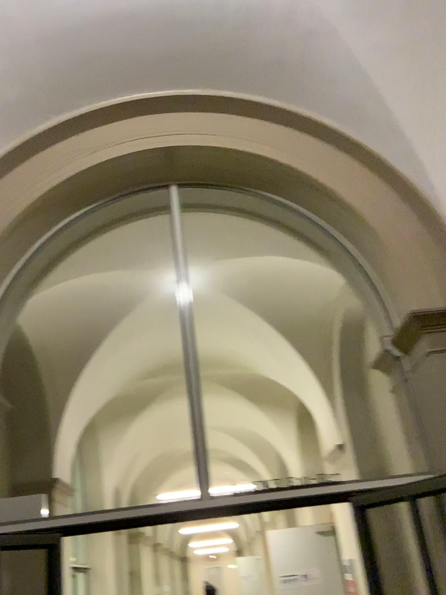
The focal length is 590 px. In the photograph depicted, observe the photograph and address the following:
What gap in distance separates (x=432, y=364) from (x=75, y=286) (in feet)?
8.57

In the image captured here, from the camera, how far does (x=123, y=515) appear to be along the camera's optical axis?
3.25 metres

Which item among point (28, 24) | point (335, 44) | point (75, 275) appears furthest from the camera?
point (75, 275)

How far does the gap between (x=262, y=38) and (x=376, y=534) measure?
280 cm

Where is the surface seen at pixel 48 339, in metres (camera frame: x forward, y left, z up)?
(4.45, 1.32, -0.32)

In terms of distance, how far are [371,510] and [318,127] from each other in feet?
7.67

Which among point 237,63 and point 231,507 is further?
point 237,63

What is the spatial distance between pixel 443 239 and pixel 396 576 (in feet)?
6.15

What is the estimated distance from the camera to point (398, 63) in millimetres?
3306

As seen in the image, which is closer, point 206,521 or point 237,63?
point 206,521

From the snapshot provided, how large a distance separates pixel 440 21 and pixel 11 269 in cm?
285

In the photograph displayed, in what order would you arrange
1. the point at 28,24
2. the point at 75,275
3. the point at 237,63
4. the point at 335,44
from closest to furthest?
the point at 28,24, the point at 335,44, the point at 237,63, the point at 75,275

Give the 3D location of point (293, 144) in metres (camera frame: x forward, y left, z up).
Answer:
(3.88, -0.45, 0.99)

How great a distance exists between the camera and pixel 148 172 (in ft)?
13.3

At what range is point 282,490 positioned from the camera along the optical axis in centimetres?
329

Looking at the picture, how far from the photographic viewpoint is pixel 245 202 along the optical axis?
4.47m

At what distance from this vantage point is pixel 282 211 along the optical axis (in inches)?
175

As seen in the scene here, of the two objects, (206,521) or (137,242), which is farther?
(137,242)

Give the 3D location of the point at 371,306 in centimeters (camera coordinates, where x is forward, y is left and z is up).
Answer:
(445, -111, -7)

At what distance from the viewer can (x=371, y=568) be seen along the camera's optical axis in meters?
3.07

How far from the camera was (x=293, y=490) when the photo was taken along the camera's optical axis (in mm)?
3260

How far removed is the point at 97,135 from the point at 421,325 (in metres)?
2.36

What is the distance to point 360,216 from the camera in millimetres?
3825
